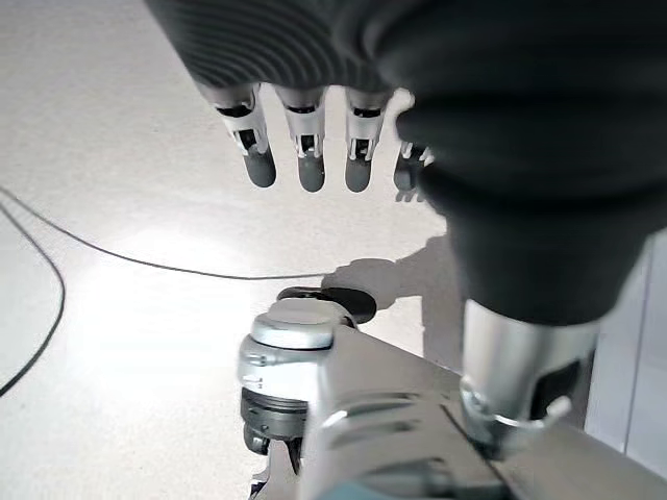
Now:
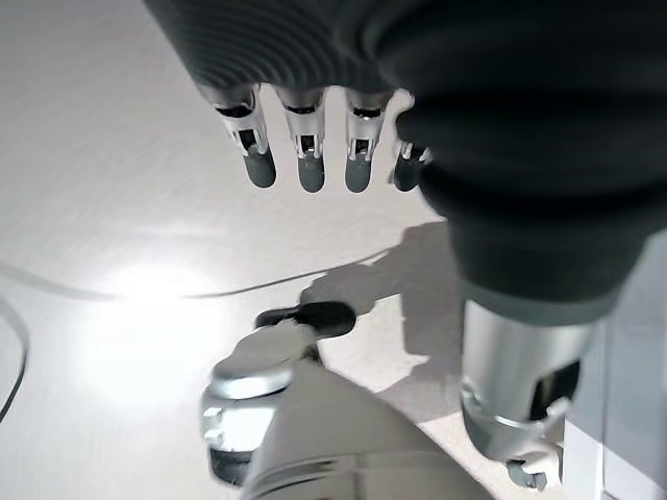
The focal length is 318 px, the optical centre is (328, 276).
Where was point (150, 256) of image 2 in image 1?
[178, 228]
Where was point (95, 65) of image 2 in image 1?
[147, 40]
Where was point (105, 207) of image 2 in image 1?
[141, 176]
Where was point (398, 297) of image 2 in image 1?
[417, 299]
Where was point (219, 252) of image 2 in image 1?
[244, 231]
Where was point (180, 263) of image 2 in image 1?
[207, 237]
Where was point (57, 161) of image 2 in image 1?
[101, 128]
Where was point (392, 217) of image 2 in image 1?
[416, 214]
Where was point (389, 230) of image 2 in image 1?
[412, 227]
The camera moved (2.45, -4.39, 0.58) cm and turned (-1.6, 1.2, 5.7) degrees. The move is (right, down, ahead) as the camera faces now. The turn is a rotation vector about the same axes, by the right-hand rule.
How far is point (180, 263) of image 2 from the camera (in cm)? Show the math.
Match in image 1: (207, 237)
Lens distortion: small
Corrected for the turn = (207, 237) rotated by (1.6, -1.2, -5.7) degrees = (195, 240)
Disparity in y = 240 − 263 = -23 px
Pixels from centre = 240 − 276 = -36 px
Depth = (focal length × move down − pixels from centre × move ahead) ÷ disparity = (318 × (-4.39) − (-36) × 0.58) ÷ (-23) = (-1396.02 − (-20.88)) ÷ (-23) = -1375.14 ÷ (-23) = 59.8 cm
